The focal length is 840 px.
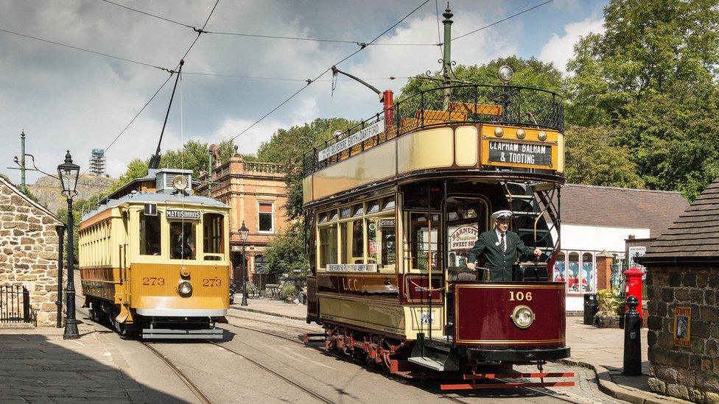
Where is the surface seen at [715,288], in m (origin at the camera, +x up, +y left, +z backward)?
(-1.05, -4.30, -10.16)

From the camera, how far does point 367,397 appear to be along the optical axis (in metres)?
11.1

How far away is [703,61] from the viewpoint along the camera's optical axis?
158 ft

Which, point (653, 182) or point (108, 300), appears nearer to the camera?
point (108, 300)

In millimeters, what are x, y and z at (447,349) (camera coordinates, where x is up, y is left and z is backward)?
(-1983, -1185, -11320)

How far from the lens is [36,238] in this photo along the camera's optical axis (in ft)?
69.7

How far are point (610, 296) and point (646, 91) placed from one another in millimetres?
27994

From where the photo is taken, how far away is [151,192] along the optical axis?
66.7 ft

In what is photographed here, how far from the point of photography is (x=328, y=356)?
53.1 ft

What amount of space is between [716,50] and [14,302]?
41074 mm

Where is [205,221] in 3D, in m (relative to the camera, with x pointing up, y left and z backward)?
(-0.44, 3.41, -18.67)

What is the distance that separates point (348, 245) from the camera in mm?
14586

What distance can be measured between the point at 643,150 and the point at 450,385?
36.2 metres

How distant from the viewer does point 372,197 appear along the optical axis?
44.2 ft

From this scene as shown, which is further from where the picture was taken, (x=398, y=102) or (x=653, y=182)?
(x=653, y=182)

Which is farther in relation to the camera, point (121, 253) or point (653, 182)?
point (653, 182)

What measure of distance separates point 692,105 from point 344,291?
113 ft

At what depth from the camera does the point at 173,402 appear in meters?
10.5

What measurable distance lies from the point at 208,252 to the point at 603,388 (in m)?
9.51

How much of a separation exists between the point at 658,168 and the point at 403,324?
3535 cm

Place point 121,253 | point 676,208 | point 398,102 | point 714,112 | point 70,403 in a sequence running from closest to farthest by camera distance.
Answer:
point 70,403 → point 398,102 → point 121,253 → point 676,208 → point 714,112

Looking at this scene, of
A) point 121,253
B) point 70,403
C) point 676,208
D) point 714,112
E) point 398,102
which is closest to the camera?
point 70,403

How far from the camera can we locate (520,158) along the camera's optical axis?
11.6 m
